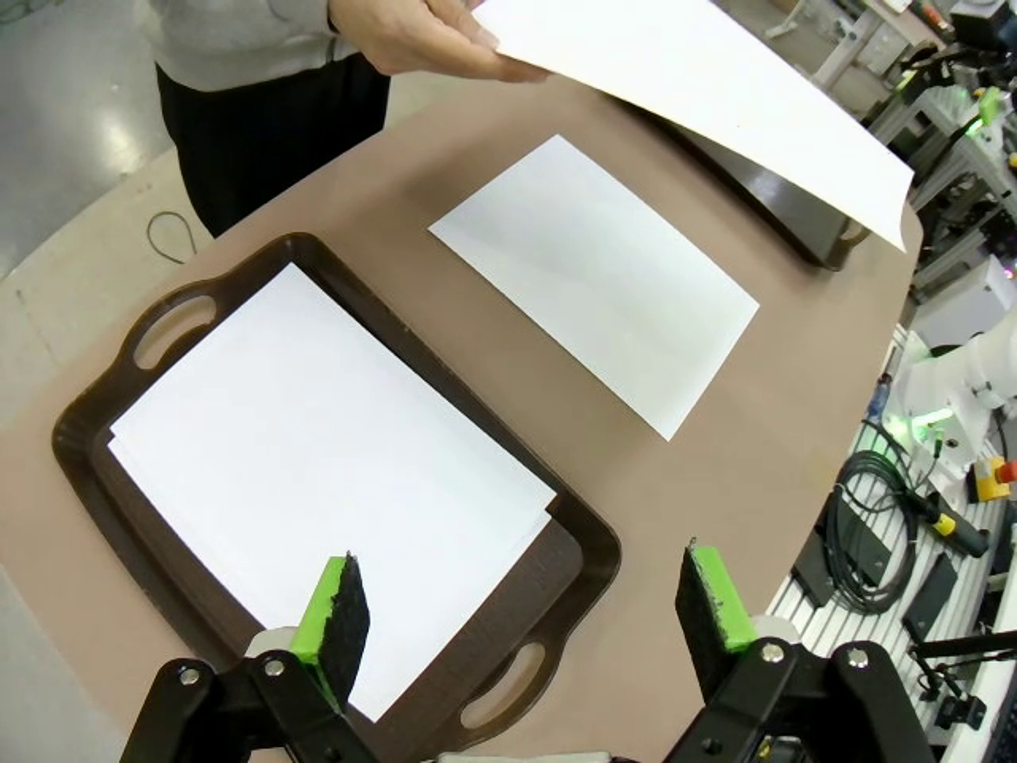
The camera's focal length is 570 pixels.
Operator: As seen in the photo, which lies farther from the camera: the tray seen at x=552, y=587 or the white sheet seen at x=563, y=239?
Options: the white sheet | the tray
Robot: the white sheet
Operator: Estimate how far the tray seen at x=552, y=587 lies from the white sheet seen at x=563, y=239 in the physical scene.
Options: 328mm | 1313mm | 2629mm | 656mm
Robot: 328mm
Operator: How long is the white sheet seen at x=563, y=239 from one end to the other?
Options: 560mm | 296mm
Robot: 296mm
